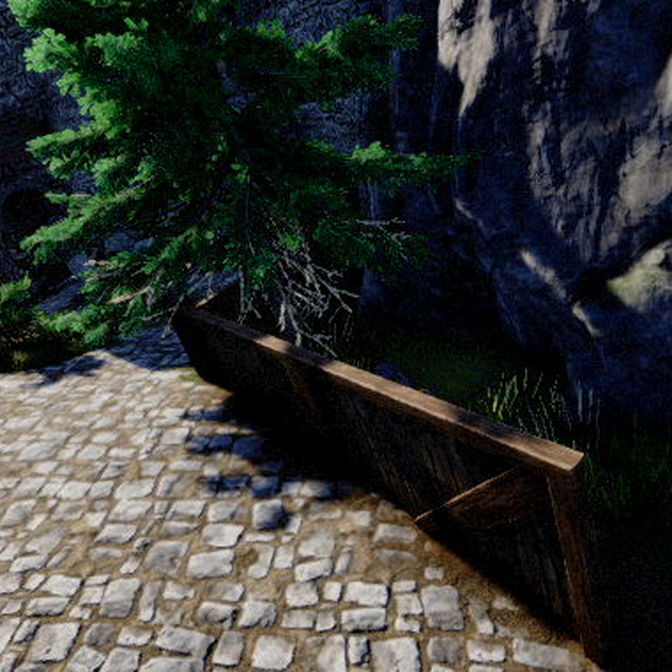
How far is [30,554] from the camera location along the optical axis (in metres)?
5.60

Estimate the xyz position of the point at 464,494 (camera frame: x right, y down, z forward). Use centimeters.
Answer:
(99, 123, 445)

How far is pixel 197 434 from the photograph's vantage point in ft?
23.4

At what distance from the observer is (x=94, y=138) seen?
658 centimetres

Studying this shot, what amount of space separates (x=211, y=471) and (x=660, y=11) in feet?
25.0

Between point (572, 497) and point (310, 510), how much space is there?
2.97 meters

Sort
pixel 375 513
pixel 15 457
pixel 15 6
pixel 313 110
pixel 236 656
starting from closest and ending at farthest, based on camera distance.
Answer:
1. pixel 236 656
2. pixel 375 513
3. pixel 15 6
4. pixel 15 457
5. pixel 313 110

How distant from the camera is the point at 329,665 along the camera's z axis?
4.35 metres

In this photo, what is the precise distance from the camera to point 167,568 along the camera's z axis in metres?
5.30

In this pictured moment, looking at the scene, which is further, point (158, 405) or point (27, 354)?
point (27, 354)

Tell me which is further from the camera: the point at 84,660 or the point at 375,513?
the point at 375,513

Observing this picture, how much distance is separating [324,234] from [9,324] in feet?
25.9

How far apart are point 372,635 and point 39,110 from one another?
71.7 ft

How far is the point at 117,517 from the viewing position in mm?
5950

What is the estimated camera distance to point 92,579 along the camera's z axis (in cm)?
525

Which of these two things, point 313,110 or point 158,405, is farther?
point 313,110

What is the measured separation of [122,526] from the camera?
5.83 metres

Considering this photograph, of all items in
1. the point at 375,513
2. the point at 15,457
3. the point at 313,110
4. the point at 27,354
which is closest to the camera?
the point at 375,513

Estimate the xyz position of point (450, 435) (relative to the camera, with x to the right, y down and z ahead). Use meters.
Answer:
(0.80, 0.71, 4.07)

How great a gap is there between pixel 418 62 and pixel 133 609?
9.55 m

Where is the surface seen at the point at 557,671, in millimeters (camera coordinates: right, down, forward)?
(1582, 2398, 4143)

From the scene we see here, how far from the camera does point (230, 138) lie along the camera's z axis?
25.5ft

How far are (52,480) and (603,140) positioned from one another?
26.4 ft
